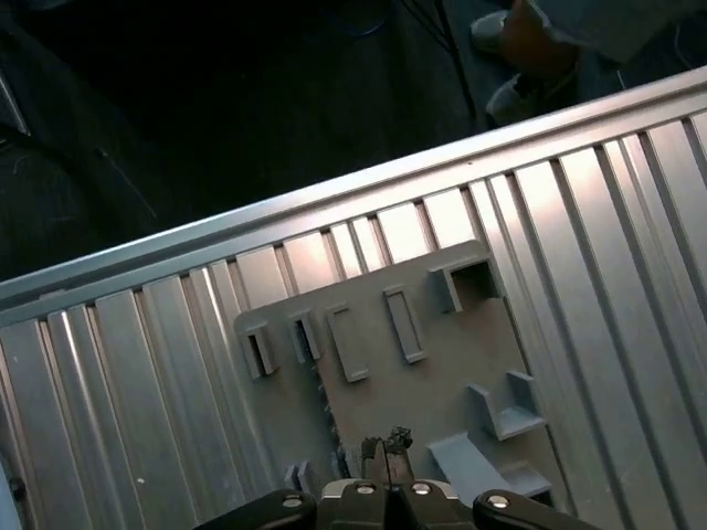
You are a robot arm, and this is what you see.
The photo places point <420, 145> at a depth of 114.2 centimeters.
The photo places the grey holder plate near <442, 366> at a depth of 34.1 centimeters.
The photo places point <544, 122> at a depth of 36.1 centimeters.
The photo places point <256, 372> at a depth of 31.8 centimeters.
The photo places point <186, 419> at a depth of 34.3 centimeters.
The photo places point <570, 340> at a depth of 34.9 centimeters.
Looking through the camera, point <193, 297> is about 35.5 centimeters away.
